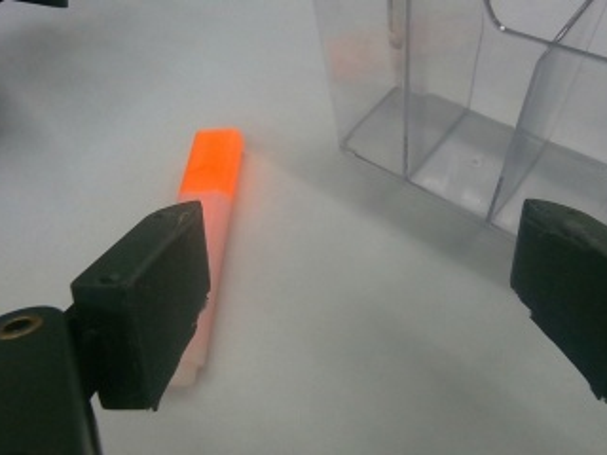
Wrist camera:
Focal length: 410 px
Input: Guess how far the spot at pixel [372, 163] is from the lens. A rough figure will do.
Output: Maybe 20 cm.
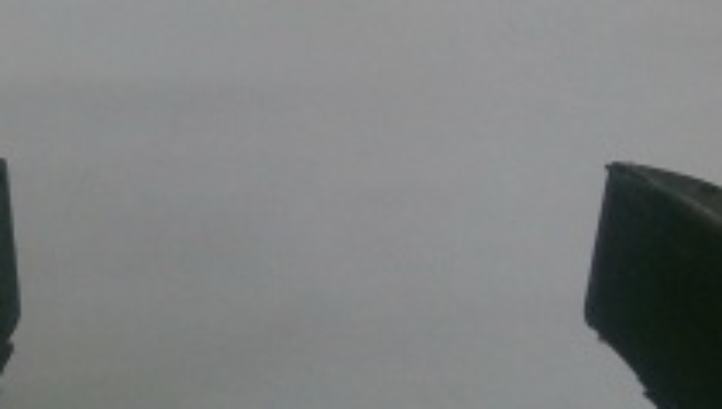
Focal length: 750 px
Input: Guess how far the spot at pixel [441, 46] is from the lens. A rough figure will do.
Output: Maybe 21 cm.
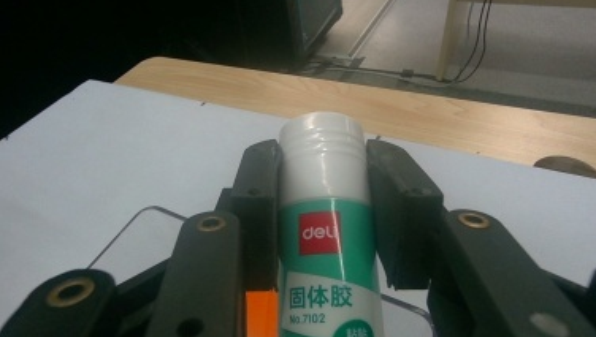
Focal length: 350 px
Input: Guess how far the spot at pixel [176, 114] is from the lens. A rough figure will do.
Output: Maybe 37 cm.
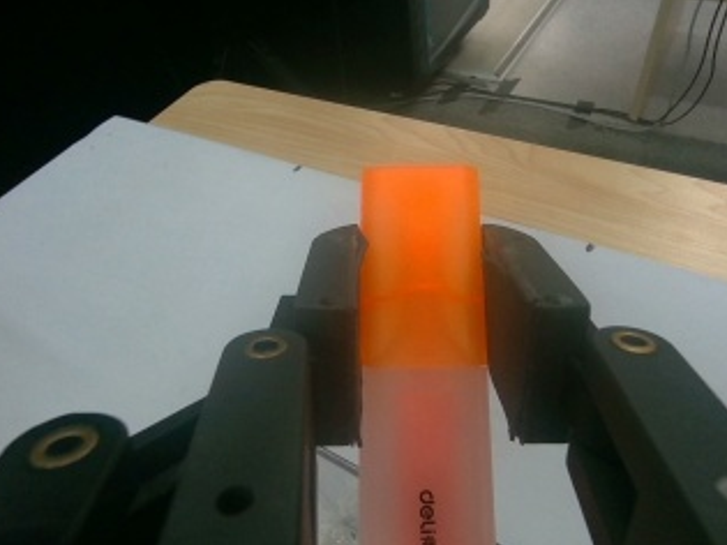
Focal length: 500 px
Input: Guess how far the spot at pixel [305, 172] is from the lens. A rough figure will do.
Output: Maybe 35 cm.
